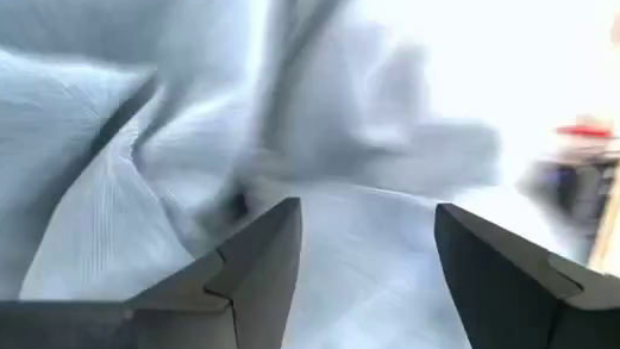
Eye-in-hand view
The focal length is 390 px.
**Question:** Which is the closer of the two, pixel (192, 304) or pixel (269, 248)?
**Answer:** Pixel (192, 304).

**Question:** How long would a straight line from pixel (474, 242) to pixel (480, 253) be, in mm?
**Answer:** Approximately 3 mm.

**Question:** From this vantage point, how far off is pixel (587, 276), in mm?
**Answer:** Approximately 63 mm.

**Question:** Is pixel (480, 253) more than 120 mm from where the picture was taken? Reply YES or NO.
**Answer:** NO.

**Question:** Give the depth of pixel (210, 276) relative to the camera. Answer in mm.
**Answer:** Approximately 66 mm.

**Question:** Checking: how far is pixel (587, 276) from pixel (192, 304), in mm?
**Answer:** Approximately 64 mm.

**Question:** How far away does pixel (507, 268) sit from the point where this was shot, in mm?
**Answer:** Approximately 70 mm.

